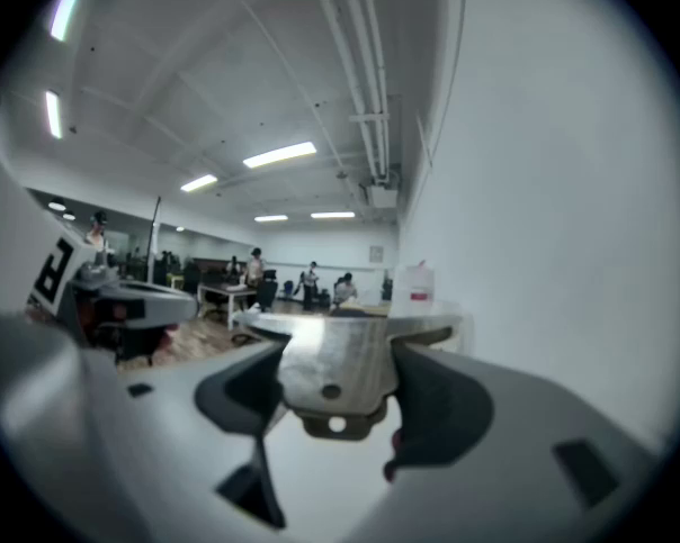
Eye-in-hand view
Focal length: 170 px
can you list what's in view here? there's a gray and black gripper with a metal piece, a clear container, some people, tables, chairs, ceiling lights, pipes and white walls.
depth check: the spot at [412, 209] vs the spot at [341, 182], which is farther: The spot at [341, 182].
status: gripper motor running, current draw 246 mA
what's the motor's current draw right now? 246 mA
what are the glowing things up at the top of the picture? they're bright rectangular ceiling lights.
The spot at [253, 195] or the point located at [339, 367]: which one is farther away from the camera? The spot at [253, 195].
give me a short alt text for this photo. a fisheye view past a gripper into a white-walled workroom with people in the background.
